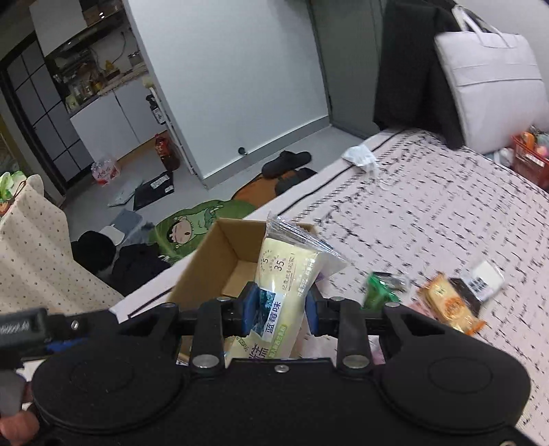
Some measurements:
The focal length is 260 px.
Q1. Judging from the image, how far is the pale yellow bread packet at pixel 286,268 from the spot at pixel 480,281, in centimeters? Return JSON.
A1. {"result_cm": 29.4}

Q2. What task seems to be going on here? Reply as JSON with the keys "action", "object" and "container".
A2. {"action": "moving a packet into or out of a box", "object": "pale yellow plastic packet", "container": "open cardboard box"}

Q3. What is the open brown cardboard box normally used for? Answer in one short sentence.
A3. It is normally used for holding, storing or carrying things.

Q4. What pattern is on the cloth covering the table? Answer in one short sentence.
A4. It has small dark floral-looking motifs scattered over a white background.

